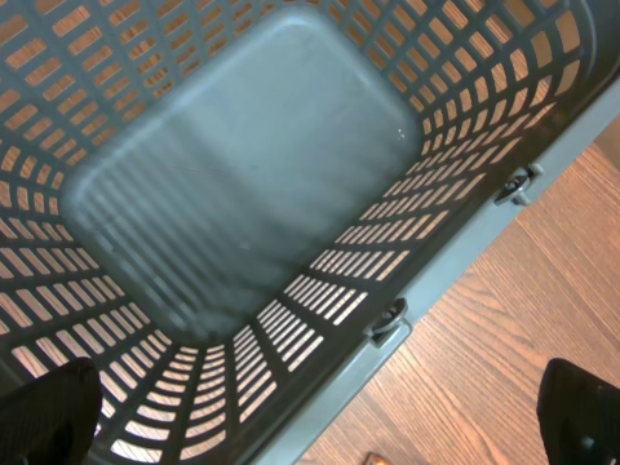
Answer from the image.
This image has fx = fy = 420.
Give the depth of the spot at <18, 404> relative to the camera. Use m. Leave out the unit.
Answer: 0.070
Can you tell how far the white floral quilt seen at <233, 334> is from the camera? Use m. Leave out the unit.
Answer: White floral quilt not visible.
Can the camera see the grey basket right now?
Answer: Yes.
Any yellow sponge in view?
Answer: No.
